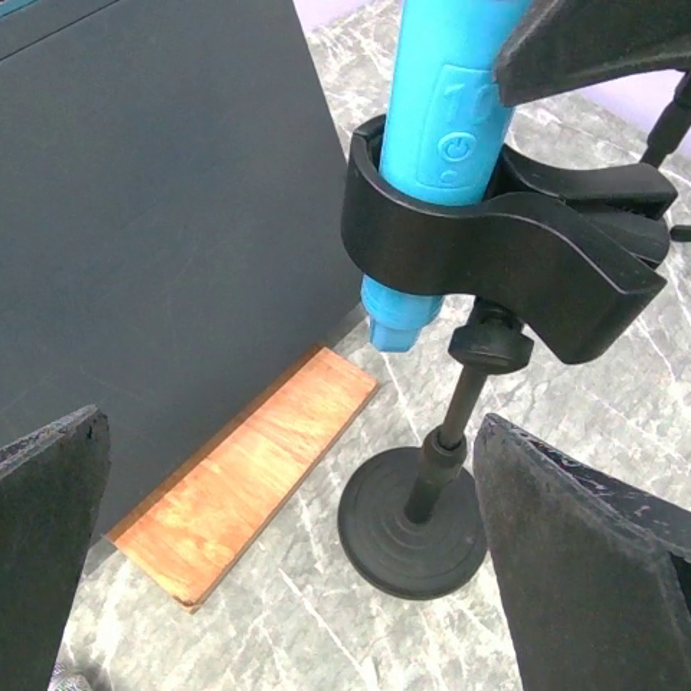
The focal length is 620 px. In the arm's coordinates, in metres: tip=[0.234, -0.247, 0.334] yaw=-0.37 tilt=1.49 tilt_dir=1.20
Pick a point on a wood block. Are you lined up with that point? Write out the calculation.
Wood block: pixel (189, 531)
Going straight down, the gripper lands at: (298, 646)
Gap right in the picture: about -0.079 m
Gap up in the picture: about 0.071 m
Picture right, in the arm's axes = (cos(yaw), sin(yaw)) = (cos(-0.37), sin(-0.37)) = (0.932, -0.362)
Picture up, in the arm's axes = (-sin(yaw), cos(yaw)) = (0.362, 0.932)
Move = gap right * picture right + gap up * picture up = -0.079 * (0.932, -0.362) + 0.071 * (0.362, 0.932) = (-0.048, 0.095) m
New position = tip + move = (0.234, -0.247) + (-0.048, 0.095) = (0.186, -0.152) m
Distance to move = sqrt((-0.048)^2 + 0.095^2) = 0.106 m
Lined up (within 0.02 m)? 0.106 >= 0.02, so no
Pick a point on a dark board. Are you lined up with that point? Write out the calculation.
Dark board: pixel (23, 223)
Going straight down, the gripper lands at: (298, 646)
Gap right in the picture: about -0.151 m
Gap up in the picture: about 0.170 m
Picture right, in the arm's axes = (cos(yaw), sin(yaw)) = (cos(-0.37), sin(-0.37)) = (0.932, -0.362)
Picture up, in the arm's axes = (-sin(yaw), cos(yaw)) = (0.362, 0.932)
Move = gap right * picture right + gap up * picture up = -0.151 * (0.932, -0.362) + 0.170 * (0.362, 0.932) = (-0.079, 0.213) m
New position = tip + move = (0.234, -0.247) + (-0.079, 0.213) = (0.155, -0.034) m
Distance to move = sqrt((-0.079)^2 + 0.213^2) = 0.227 m
Lined up (within 0.02 m)? 0.227 >= 0.02, so no
